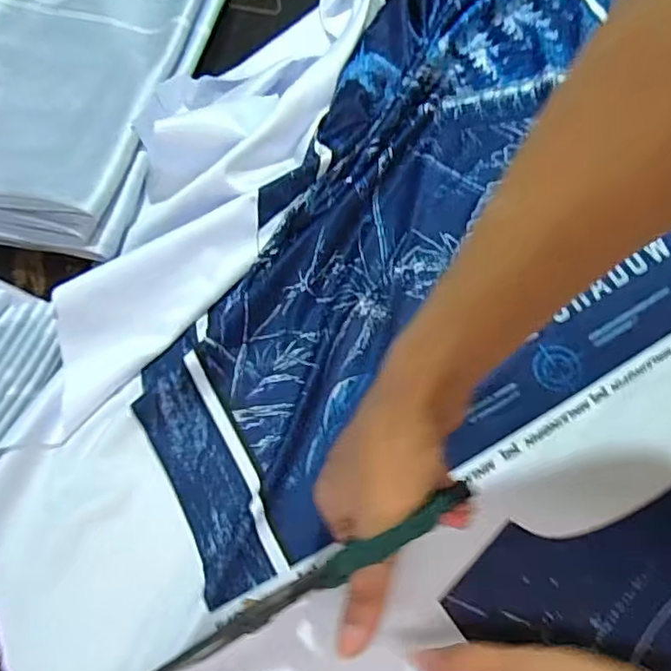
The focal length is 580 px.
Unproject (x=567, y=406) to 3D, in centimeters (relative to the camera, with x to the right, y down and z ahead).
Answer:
(17.2, 5.4, 41.2)

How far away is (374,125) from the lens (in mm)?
513

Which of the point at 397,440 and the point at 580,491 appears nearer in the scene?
the point at 397,440

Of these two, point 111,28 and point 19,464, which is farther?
point 111,28

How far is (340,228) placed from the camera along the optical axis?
48.7 cm

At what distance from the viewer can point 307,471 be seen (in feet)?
1.354

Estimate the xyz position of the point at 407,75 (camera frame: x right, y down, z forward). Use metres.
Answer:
(0.065, -0.216, 0.534)

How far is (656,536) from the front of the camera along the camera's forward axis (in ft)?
1.208

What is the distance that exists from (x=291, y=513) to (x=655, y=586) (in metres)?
0.255

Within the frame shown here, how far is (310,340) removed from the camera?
0.457m

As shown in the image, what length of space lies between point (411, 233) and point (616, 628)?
33.1cm

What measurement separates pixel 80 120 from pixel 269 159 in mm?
149

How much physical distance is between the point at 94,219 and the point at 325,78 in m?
0.224

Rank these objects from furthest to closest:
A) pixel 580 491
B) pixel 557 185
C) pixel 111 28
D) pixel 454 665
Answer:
pixel 111 28, pixel 580 491, pixel 454 665, pixel 557 185

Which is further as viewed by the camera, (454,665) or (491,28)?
(491,28)

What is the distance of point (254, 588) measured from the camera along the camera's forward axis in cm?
37.1

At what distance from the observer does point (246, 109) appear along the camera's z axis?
0.515 meters

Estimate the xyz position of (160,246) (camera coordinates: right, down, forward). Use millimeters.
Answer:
(-131, -63, 470)

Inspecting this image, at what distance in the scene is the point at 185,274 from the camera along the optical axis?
47.3 centimetres

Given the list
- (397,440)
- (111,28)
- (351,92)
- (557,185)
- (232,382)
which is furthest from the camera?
(111,28)

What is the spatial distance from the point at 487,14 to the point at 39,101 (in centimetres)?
39.1

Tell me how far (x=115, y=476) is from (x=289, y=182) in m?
0.261

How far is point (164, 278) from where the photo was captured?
470 mm
